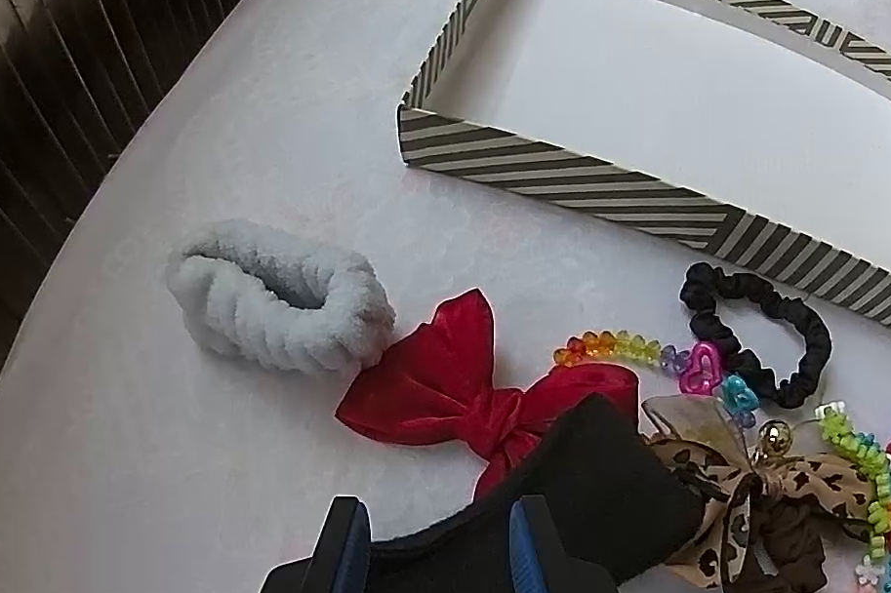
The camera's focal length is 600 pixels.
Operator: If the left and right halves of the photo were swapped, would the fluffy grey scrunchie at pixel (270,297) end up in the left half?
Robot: no
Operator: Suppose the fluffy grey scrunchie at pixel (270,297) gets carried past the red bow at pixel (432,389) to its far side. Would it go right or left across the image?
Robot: right
